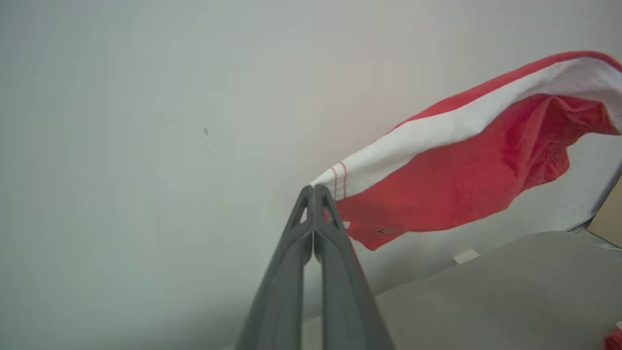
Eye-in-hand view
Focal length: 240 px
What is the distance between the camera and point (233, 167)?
approximately 29.8 cm
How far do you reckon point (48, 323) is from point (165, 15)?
approximately 44.5 cm
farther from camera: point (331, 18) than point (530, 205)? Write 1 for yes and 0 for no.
0
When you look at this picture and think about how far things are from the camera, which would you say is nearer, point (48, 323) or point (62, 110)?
point (62, 110)
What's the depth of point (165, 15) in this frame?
approximately 23.9 cm
